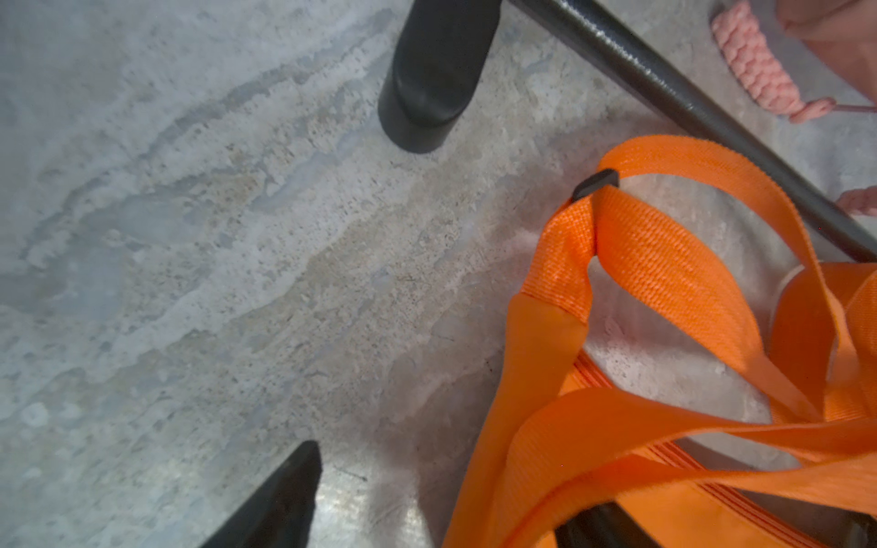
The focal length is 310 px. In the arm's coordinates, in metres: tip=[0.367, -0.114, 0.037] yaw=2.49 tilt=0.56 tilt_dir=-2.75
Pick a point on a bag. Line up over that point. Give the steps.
Bag: at (577, 446)
Spot straight below the gripper: (414, 421)
Gap right in the picture ≈ 0.026 m
Gap up in the picture ≈ 0.012 m, after correcting for the viewing angle (in raw pixels, the point is below the landing spot)
Picture right, in the arm's axes = (cos(yaw), sin(yaw)) = (cos(2.49), sin(2.49)) = (-0.795, 0.606)
Picture up, in the arm's axes = (-sin(yaw), cos(yaw)) = (-0.606, -0.795)
Move = gap right * picture right + gap up * picture up = 0.026 * (-0.795, 0.606) + 0.012 * (-0.606, -0.795) = (-0.028, 0.006) m
New position = tip + move = (0.367, -0.114) + (-0.028, 0.006) = (0.339, -0.108) m
Distance to move = sqrt((-0.028)^2 + 0.006^2) = 0.029 m
Lined up before the move (within 0.02 m)? 0.029 >= 0.02, so no
